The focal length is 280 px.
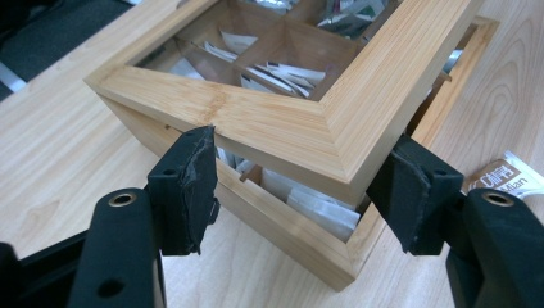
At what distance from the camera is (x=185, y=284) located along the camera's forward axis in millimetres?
209

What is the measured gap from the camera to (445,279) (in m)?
0.194

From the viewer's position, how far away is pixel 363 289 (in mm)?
196

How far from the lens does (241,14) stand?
26.8 centimetres

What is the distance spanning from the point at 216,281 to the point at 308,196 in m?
0.106

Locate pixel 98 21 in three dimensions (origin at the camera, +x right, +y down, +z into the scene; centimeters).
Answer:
(-101.4, -77.7, 161.0)

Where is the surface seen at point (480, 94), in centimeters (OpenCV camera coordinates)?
(20.6, -5.9, 27.2)

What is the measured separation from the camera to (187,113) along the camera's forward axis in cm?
13.5

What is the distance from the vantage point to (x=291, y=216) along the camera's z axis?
0.151 meters

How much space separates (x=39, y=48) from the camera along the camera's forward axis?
5.006 ft

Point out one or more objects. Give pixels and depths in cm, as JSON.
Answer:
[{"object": "packet", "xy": [506, 179], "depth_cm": 21.2}]

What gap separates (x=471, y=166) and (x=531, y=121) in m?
0.080

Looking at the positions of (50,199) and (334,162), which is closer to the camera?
(334,162)

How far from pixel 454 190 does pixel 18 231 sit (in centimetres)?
32.7

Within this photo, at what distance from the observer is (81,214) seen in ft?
0.810

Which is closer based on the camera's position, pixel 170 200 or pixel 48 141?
pixel 170 200

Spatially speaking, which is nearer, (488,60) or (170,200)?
(170,200)

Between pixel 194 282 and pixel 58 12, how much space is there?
2.176 meters
